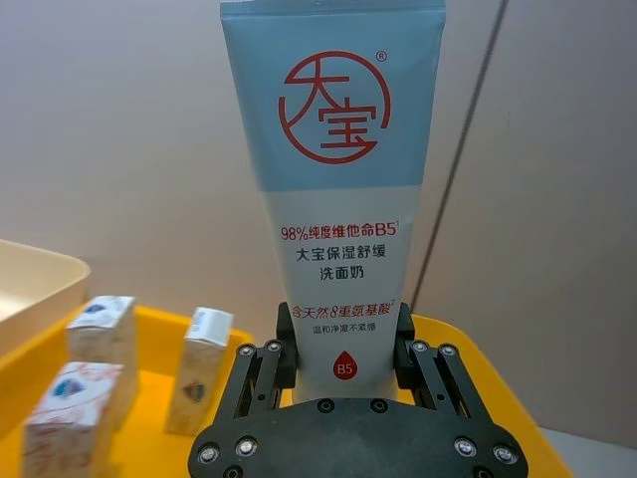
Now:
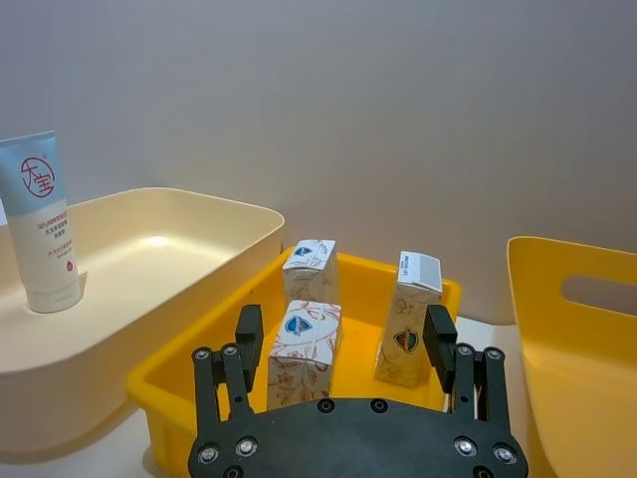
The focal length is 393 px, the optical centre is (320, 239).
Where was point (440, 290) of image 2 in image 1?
[225, 344]
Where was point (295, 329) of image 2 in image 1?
[63, 392]
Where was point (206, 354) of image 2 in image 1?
on the gripper
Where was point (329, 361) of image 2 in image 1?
[95, 423]
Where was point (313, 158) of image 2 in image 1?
[124, 211]
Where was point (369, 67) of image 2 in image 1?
[182, 135]
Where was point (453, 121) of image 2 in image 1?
[254, 192]
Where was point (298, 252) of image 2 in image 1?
[89, 309]
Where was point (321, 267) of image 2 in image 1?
[112, 325]
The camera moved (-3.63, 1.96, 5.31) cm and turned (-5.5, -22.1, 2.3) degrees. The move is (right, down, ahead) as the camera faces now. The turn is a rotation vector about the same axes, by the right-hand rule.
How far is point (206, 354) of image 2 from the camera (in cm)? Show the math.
In image 1: it moves with the camera, so can't triangulate
Depth: about 14.7 cm
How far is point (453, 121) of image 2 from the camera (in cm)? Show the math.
In image 1: (254, 192)
Lens distortion: small
With the camera's turn undone = (254, 192) rotated by (5.5, 22.1, -2.3) degrees = (405, 152)
Parallax in x = 405 - 453 = -48 px
Pixels from centre = 405 - 320 = 85 px
Depth = (focal length * move right - pixels from centre * move ahead) / parallax = (393 * (-3.63) - 85 * 5.31) / (-48) = (-1426.59 - 451.35) / (-48) = -1877.94 / (-48) = 39.1 cm
